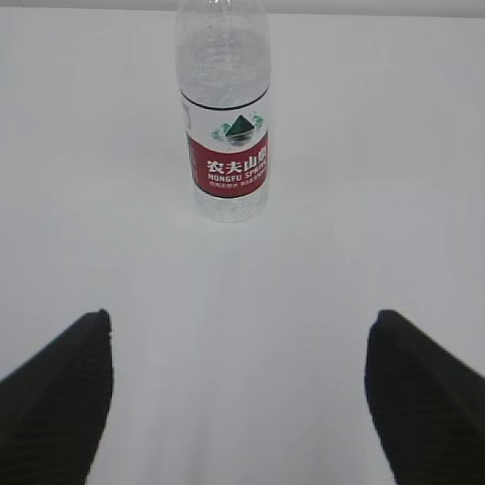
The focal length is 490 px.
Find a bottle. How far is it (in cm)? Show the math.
Location: (224, 111)
Opposite edges: (183, 110), (270, 110)
Size in pixels = 270 - 183 = 87 px
Actual size ~ 6.3 cm
Depth = focal length * actual size / size in pixels = 490 * 6.3 / 87 = 35.5 cm
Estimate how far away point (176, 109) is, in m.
0.528
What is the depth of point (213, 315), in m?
0.385
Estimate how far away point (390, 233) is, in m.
0.426
